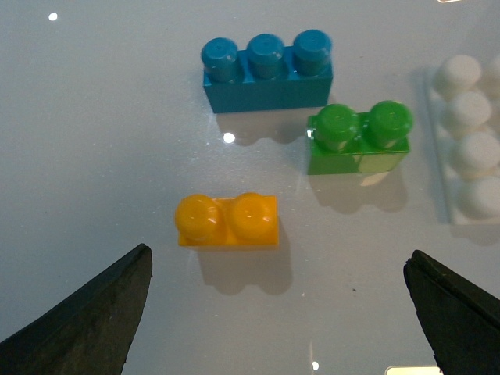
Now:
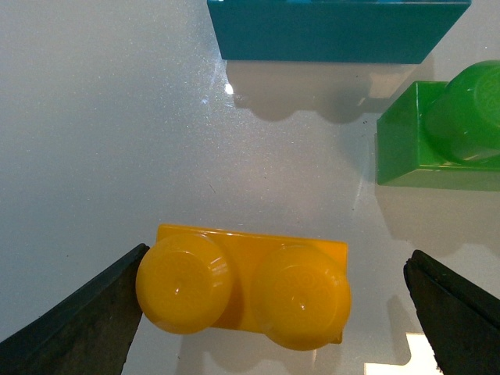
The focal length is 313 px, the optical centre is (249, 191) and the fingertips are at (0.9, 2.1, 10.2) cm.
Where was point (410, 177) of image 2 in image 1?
[316, 166]
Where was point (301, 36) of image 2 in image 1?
[256, 97]
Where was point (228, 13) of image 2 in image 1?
[212, 91]
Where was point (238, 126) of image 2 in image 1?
[225, 150]
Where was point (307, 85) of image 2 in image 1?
[265, 123]
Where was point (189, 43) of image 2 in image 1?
[193, 106]
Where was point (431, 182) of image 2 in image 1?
[329, 168]
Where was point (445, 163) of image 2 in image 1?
[326, 153]
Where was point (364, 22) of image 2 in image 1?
[284, 89]
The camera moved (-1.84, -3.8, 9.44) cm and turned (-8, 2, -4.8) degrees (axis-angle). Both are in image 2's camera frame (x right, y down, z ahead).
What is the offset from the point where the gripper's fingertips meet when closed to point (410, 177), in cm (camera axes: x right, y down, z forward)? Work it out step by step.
In image 1: (316, 166)
Lens distortion: small
Without the rotation = (316, 166) rotated by (8, -2, 4.8) degrees = (310, 127)
Disparity in x = 310 - 410 = -100 px
Pixels from centre = 310 - 249 = 61 px
Depth = (focal length * move right - pixels from centre * move ahead) / disparity = (313 * (-1.84) - 61 * 9.44) / (-100) = (-575.92 - 575.84) / (-100) = -1151.76 / (-100) = 11.5 cm
Right of the camera = (x - centre x) * depth / focal length = (410 - 249) * 11.5 / 313 = 5.9 cm
Down from the camera = (y - centre y) * depth / focal length = (177 - 191) * 11.5 / 313 = -0.5 cm
Offset = (right, down, depth) - fingertips = (5.9, -0.5, 11.5) - (0.9, 2.1, 10.2) = (5.0, -2.6, 1.3) cm
Is that point where the fingertips would close? no
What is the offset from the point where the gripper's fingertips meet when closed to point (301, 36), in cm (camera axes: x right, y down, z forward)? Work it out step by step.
In image 1: (256, 97)
Lens distortion: small
Without the rotation = (256, 97) rotated by (8, -2, 4.8) degrees = (255, 48)
Disparity in x = 255 - 301 = -46 px
Pixels from centre = 255 - 249 = 6 px
Depth = (focal length * move right - pixels from centre * move ahead) / disparity = (313 * (-1.84) - 6 * 9.44) / (-46) = (-575.92 - 56.64) / (-46) = -632.56 / (-46) = 13.8 cm
Right of the camera = (x - centre x) * depth / focal length = (301 - 249) * 13.8 / 313 = 2.3 cm
Down from the camera = (y - centre y) * depth / focal length = (36 - 191) * 13.8 / 313 = -6.8 cm
Offset = (right, down, depth) - fingertips = (2.3, -6.8, 13.8) - (0.9, 2.1, 10.2) = (1.4, -8.9, 3.6) cm
Is that point where the fingertips would close? no
